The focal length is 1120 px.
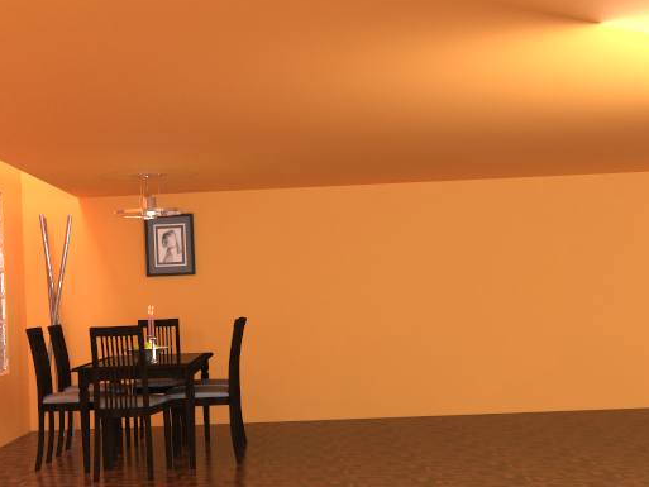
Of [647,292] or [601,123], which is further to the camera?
[647,292]

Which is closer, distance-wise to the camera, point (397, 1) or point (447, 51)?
point (397, 1)

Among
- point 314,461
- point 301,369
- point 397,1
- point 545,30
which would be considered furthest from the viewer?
point 301,369

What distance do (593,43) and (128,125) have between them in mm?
2136

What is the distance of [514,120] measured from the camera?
18.1ft

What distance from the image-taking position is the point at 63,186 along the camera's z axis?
741cm

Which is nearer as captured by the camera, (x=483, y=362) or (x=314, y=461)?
(x=314, y=461)

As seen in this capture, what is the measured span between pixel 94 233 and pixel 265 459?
2.71 metres

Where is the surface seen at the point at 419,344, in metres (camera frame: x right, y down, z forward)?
(0.69, 0.74, 8.27)

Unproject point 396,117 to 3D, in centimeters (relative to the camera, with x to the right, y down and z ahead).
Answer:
(33, -58, 520)

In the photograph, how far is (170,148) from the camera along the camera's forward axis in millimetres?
5850

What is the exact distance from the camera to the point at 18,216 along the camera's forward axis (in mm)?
8085

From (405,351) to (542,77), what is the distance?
410cm

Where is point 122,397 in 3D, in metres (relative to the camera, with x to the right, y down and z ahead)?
(-1.05, 0.80, 5.72)

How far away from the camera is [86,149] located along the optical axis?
18.8 ft

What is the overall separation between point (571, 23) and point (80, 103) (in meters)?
1.93

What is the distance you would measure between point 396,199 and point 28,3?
554cm

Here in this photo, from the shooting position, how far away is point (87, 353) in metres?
8.18

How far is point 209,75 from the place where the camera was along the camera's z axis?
4.02 metres

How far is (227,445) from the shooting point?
22.7 ft

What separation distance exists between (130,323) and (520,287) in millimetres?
2870

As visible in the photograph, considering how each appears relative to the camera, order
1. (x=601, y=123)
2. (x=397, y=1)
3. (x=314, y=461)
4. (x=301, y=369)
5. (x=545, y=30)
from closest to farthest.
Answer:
(x=397, y=1)
(x=545, y=30)
(x=601, y=123)
(x=314, y=461)
(x=301, y=369)

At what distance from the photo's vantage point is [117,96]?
4324 mm
